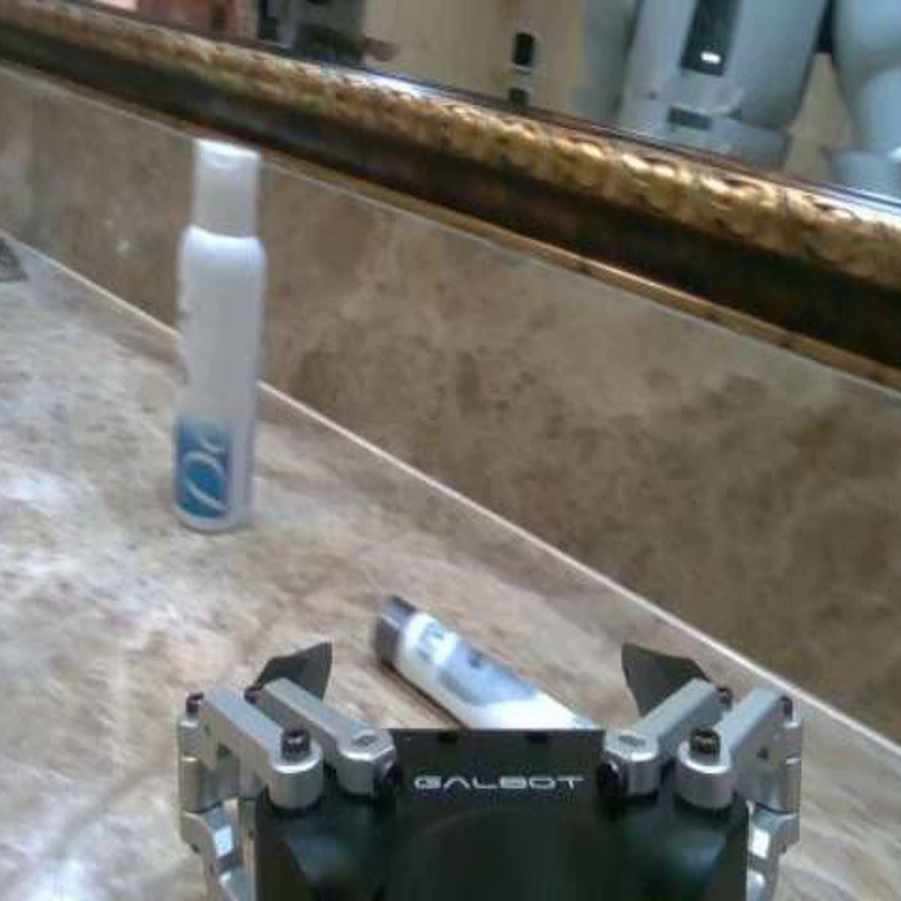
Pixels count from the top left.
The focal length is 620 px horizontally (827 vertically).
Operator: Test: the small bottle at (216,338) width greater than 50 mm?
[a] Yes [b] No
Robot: [b] No
